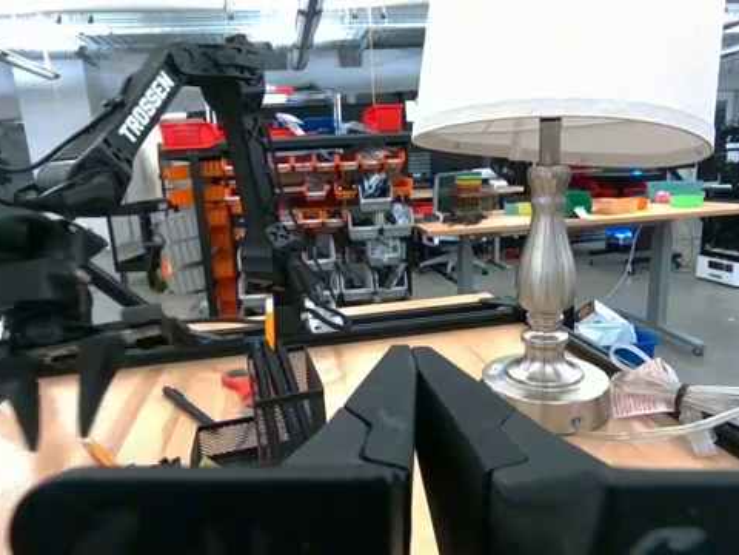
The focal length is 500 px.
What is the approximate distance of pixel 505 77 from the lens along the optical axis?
1.296 ft

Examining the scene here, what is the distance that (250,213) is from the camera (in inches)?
26.78

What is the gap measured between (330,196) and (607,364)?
1.861 meters

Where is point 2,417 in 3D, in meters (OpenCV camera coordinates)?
(-0.423, 0.160, 0.557)

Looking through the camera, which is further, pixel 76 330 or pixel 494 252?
pixel 494 252

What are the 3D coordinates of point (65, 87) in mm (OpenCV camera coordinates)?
(-2911, -1821, 4659)

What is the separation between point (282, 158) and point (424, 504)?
204.8 cm

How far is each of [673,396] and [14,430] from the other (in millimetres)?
678

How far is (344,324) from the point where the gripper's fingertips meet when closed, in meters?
0.644

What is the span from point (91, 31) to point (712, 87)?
214.10 inches

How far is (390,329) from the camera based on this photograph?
0.747 meters

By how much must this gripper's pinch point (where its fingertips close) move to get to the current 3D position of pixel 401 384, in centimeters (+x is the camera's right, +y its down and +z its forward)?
(-0.4, -0.1, -2.7)

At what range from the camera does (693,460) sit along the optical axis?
16.36 inches

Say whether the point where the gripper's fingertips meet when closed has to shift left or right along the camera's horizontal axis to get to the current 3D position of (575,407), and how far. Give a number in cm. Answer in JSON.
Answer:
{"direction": "right", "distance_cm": 18.4}

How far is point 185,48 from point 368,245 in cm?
181.1

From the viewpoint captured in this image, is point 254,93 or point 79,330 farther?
point 254,93

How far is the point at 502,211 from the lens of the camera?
285.1 centimetres

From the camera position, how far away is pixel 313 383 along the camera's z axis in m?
0.375

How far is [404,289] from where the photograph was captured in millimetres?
2451

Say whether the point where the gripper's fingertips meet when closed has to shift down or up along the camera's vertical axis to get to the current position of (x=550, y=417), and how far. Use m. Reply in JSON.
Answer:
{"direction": "down", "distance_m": 0.112}

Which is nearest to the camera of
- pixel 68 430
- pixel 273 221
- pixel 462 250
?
pixel 68 430

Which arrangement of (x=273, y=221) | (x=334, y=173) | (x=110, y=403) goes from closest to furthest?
(x=110, y=403), (x=273, y=221), (x=334, y=173)

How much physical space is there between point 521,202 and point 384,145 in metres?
0.996

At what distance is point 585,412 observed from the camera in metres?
0.466

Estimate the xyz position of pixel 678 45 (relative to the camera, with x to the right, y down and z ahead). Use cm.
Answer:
(23.4, -17.6, 37.6)

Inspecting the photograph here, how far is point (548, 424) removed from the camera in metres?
0.468

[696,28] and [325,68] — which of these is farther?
[325,68]
